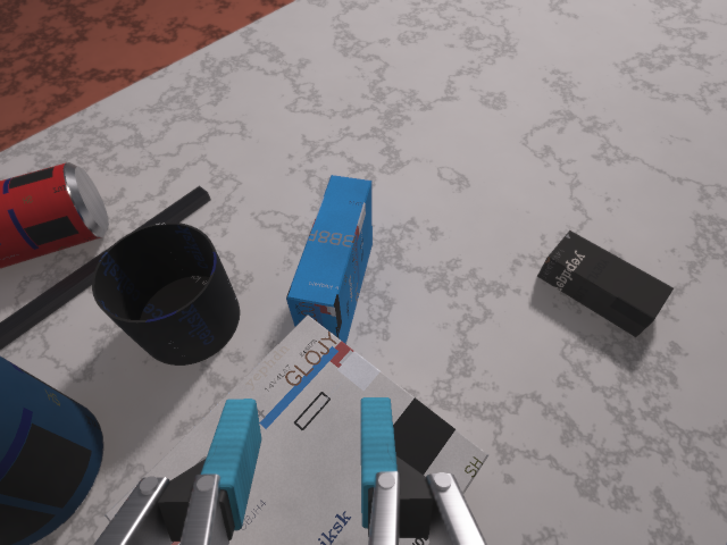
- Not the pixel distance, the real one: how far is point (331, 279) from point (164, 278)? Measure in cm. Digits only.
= 13.0
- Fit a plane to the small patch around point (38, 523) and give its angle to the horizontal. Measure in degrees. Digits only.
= 90
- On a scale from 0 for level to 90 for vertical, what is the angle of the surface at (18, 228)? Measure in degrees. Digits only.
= 61
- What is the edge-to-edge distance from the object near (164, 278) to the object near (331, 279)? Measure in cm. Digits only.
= 4.4
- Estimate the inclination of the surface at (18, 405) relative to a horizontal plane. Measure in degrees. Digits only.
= 90
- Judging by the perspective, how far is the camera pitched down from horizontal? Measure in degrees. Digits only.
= 56
